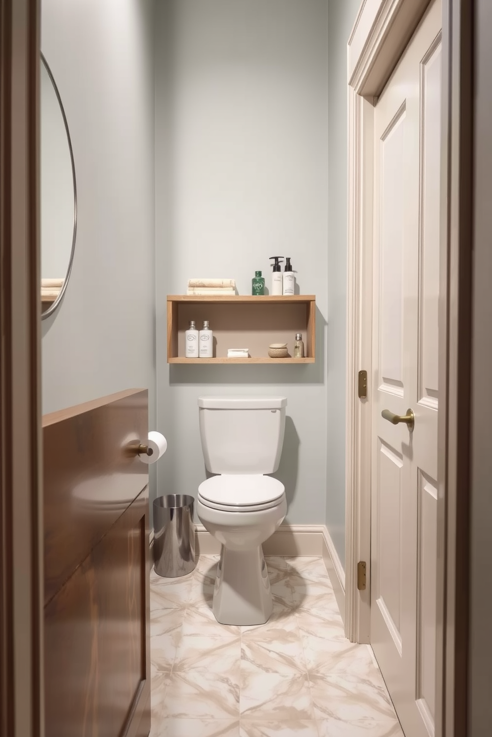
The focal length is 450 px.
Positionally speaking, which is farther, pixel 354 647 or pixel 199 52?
pixel 199 52

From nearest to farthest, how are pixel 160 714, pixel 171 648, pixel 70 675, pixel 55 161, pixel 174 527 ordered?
pixel 70 675, pixel 55 161, pixel 160 714, pixel 171 648, pixel 174 527

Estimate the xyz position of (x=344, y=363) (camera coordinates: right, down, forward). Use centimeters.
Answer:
(39, -2, 176)

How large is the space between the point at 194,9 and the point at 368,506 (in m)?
2.44

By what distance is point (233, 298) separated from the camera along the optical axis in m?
2.10

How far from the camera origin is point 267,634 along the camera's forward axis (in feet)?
5.36

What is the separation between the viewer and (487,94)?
0.52m

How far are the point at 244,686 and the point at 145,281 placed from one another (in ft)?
5.25

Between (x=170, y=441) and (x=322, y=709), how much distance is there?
4.35 ft

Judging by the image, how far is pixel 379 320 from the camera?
1494 mm

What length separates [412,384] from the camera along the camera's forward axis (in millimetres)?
1176

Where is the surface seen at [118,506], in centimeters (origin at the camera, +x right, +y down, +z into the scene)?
(-25, 27, 87)

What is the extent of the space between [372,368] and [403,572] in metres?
0.64

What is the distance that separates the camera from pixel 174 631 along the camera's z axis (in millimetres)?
1638

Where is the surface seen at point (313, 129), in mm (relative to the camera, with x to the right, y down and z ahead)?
(336, -1190, 2221)

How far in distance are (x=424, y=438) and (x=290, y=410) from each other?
1206 millimetres

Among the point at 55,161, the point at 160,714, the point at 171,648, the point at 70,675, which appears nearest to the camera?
the point at 70,675

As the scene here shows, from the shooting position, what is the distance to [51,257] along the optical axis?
40.8 inches

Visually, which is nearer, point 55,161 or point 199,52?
point 55,161

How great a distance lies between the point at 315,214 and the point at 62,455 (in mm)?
1955

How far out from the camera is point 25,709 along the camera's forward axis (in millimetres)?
412

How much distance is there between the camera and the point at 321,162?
223 cm

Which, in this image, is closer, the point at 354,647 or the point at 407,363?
the point at 407,363
